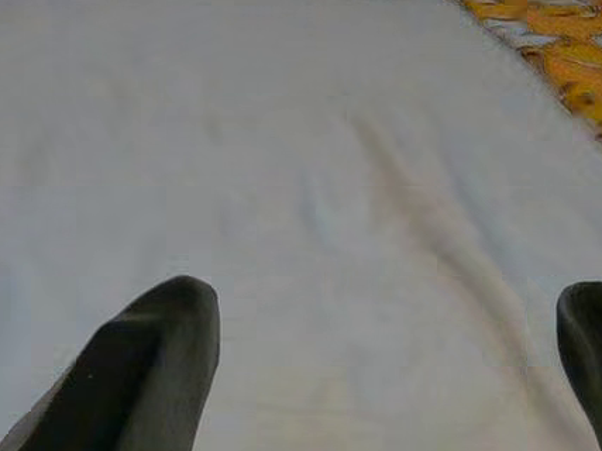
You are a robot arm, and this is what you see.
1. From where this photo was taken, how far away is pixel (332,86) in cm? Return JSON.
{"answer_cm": 57.8}
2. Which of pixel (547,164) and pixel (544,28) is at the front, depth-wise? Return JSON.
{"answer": "pixel (547,164)"}
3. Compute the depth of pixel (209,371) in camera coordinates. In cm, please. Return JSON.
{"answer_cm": 10.3}
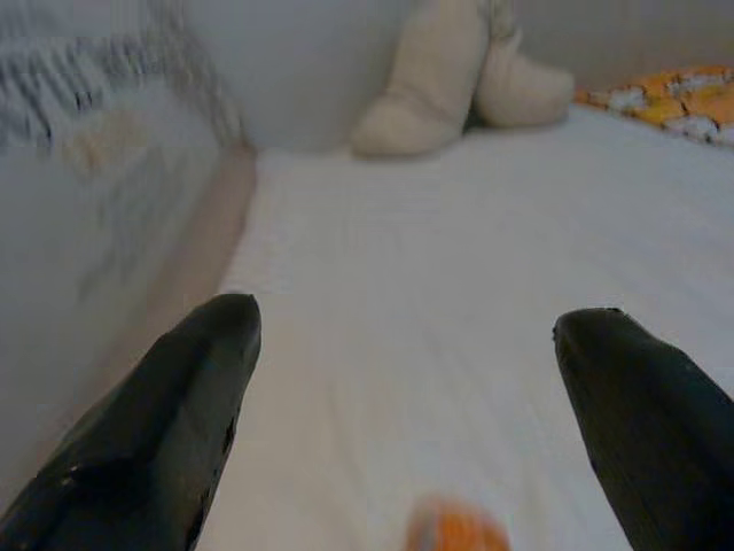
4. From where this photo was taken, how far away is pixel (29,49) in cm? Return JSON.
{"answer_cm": 41.3}
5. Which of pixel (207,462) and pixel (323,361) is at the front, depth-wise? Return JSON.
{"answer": "pixel (207,462)"}
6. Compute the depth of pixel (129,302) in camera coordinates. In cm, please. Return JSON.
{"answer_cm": 45.3}
